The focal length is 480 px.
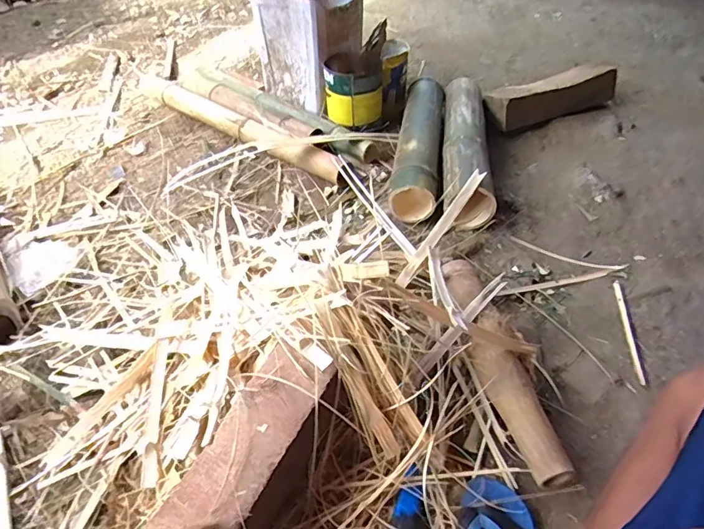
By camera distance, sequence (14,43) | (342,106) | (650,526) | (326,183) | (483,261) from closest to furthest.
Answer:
1. (650,526)
2. (483,261)
3. (326,183)
4. (342,106)
5. (14,43)

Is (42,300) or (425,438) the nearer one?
(425,438)

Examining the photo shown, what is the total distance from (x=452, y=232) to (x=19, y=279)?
1.02 meters

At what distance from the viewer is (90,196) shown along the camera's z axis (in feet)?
4.36

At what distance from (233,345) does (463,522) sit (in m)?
0.45

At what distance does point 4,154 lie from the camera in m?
1.61

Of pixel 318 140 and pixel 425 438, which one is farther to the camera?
pixel 318 140

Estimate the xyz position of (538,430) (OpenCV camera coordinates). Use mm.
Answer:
(287, 255, 743)

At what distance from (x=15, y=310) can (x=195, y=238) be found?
1.248 feet

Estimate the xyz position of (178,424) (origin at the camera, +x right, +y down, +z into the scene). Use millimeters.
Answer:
(-269, 247, 746)

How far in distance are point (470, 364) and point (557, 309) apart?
28.4 centimetres

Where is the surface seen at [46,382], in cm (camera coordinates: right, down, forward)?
(-54.4, 20.9, 85.9)

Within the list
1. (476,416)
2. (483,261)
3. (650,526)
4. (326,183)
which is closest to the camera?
(650,526)

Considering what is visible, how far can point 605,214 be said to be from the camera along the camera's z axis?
1.24 metres

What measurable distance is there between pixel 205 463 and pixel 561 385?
2.078 feet

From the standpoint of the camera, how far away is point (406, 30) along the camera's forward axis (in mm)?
2419

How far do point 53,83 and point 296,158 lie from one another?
131.0 centimetres

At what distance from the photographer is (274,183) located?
138.5 centimetres

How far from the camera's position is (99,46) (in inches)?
89.24

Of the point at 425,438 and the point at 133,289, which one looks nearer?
the point at 425,438

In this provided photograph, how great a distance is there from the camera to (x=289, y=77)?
160.0 centimetres

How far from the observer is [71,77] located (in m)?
2.02

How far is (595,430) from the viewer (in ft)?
2.73
